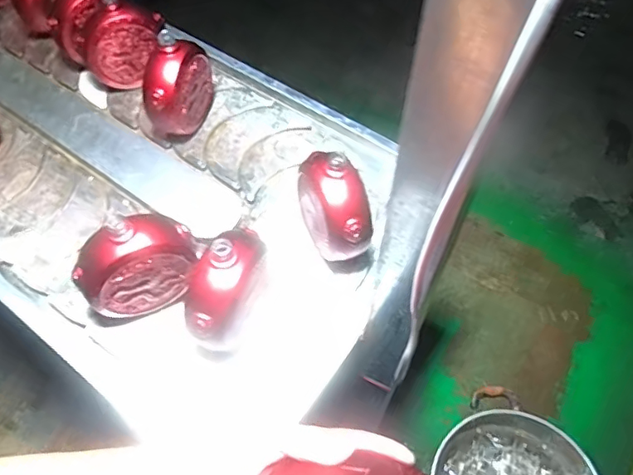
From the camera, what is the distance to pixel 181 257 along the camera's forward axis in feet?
2.117

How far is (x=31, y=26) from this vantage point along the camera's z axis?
0.980 m

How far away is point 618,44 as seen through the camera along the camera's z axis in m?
1.784

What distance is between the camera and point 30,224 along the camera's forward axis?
777 millimetres

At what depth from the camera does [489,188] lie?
1.624m

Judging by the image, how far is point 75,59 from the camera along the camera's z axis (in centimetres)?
91.9

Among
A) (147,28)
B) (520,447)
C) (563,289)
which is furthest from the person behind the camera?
(563,289)

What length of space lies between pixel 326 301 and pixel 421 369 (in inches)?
29.47

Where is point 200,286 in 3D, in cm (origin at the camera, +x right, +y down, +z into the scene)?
(-12.6, 5.2, 58.4)

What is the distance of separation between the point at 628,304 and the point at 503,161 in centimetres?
52.8

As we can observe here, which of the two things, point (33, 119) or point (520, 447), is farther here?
point (520, 447)

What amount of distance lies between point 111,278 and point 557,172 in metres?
1.456

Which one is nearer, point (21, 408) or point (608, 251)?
point (21, 408)

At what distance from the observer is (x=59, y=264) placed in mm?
751

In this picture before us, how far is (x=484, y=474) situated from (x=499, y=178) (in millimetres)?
876

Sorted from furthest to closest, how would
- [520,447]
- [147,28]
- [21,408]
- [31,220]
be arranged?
[21,408] > [520,447] > [147,28] > [31,220]

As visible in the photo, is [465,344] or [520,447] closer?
[520,447]

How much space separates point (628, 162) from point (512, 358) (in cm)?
86.6

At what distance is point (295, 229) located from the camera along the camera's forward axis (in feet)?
2.501

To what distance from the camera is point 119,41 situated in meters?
0.851

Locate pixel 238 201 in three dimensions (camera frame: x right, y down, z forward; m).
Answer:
(-0.116, -0.054, 0.802)

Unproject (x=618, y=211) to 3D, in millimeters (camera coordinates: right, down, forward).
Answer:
(916, -79, 1636)

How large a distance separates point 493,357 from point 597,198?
0.646 m
